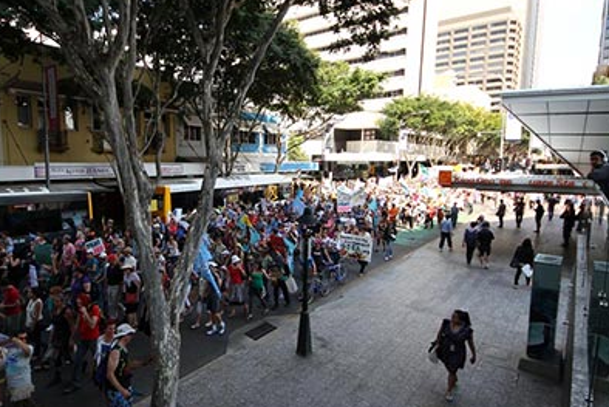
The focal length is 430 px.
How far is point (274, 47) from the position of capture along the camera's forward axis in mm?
18555

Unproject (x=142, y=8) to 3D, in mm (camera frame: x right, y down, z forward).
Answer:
(-5134, -6142, 12978)

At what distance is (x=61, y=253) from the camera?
12.4m

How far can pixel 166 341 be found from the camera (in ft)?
19.4

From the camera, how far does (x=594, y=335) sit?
660cm

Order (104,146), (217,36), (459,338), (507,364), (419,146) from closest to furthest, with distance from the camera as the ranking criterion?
(217,36) → (459,338) → (507,364) → (104,146) → (419,146)

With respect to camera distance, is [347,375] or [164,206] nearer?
[347,375]

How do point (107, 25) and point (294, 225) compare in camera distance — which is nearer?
point (107, 25)

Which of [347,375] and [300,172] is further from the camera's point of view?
[300,172]

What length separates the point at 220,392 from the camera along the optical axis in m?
7.63

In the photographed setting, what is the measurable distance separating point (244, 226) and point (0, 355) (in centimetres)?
1125

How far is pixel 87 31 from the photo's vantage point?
518 cm

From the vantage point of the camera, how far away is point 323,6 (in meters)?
10.2

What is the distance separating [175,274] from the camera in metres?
6.17

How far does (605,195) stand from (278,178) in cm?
2363

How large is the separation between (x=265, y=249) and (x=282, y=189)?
68.0ft

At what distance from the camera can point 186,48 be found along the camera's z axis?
54.0 ft

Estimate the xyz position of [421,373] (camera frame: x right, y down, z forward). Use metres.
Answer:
(2.21, 3.34, 8.89)

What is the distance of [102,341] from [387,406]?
485 cm

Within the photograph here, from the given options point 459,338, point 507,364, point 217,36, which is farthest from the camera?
point 507,364

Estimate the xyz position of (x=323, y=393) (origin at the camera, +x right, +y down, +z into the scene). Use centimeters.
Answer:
(29, 340, 785)

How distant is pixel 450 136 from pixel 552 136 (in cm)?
4498

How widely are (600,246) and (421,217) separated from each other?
60.9 feet
